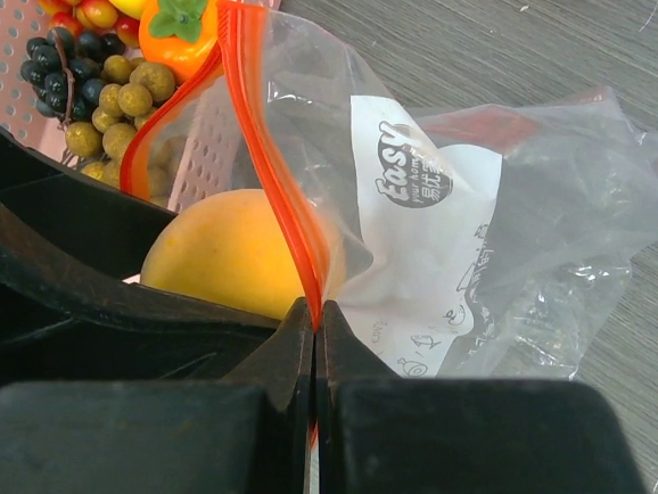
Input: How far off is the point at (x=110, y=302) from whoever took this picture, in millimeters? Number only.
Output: 93
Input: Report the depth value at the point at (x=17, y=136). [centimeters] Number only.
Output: 37.9
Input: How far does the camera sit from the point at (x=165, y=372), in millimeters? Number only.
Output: 116
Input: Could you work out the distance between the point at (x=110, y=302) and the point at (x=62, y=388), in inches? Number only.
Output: 2.5
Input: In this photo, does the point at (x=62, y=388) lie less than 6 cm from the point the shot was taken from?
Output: yes
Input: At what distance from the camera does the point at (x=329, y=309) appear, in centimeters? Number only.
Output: 13.1
